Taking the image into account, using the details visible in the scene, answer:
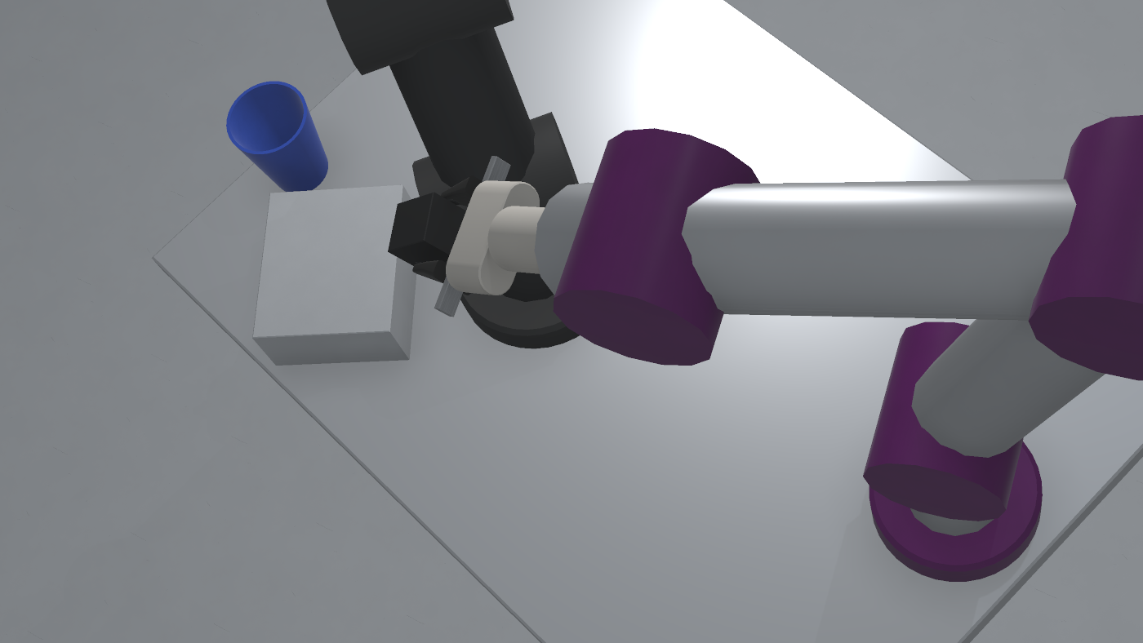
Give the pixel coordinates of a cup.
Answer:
[272,127]

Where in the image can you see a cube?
[425,228]

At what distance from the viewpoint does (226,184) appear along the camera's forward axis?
2502 millimetres

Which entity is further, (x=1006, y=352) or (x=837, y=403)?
(x=837, y=403)

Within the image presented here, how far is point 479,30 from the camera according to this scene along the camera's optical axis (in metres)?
1.360

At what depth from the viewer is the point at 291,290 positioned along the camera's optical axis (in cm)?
160.2

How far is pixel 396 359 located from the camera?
1621 millimetres

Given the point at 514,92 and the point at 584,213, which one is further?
the point at 514,92

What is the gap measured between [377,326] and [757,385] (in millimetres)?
320

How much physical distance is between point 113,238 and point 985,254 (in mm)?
1714

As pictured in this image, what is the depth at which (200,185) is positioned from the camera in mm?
2509

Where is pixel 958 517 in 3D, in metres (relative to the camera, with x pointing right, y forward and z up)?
(0.275, 1.332, -0.139)

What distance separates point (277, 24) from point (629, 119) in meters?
1.049

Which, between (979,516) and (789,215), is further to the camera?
(979,516)

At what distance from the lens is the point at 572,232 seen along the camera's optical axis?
113.1cm

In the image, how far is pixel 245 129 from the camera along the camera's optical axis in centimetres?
167.4

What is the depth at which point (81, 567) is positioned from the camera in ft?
7.577

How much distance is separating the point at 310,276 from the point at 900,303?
69.5 cm

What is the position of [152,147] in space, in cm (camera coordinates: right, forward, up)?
(-56.9, 255.1, 23.7)
